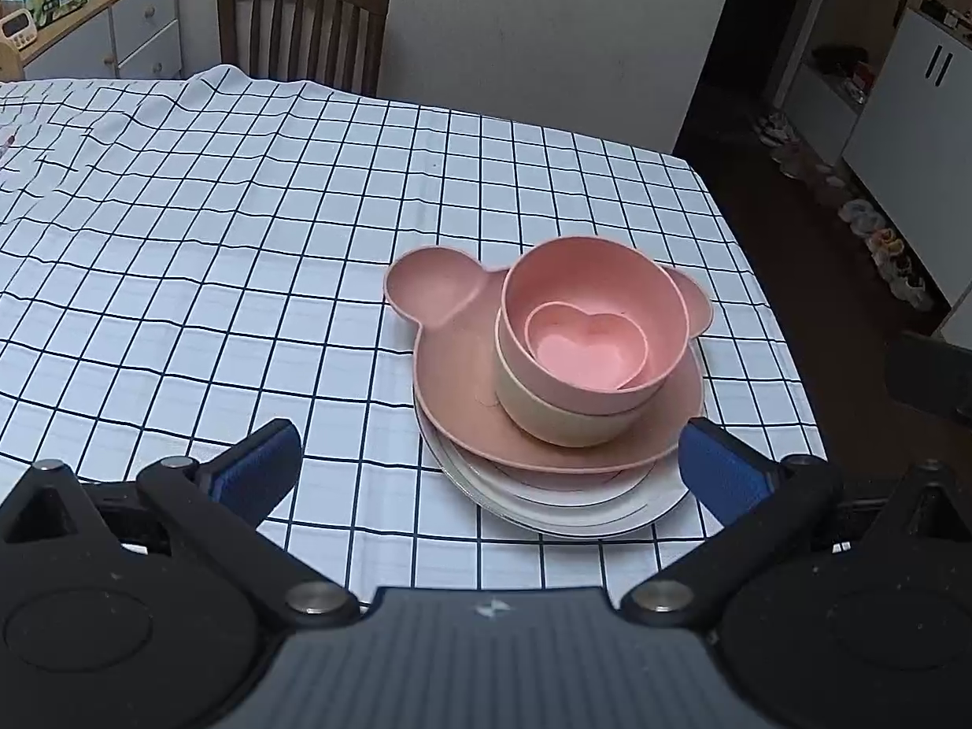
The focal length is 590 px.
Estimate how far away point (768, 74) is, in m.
2.882
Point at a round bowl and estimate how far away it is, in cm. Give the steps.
Location: (596, 275)
Edge pixels: (509, 271), (666, 376)
Span in the image = √((666 − 509)² + (376 − 271)²) = 189 px
Actual span ≈ 11.2 cm
Distance from the camera = focal length × actual span ÷ span in the image = 590 × 11.2 ÷ 189 = 35.0 cm
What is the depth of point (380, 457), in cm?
36.5
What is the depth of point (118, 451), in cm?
32.3
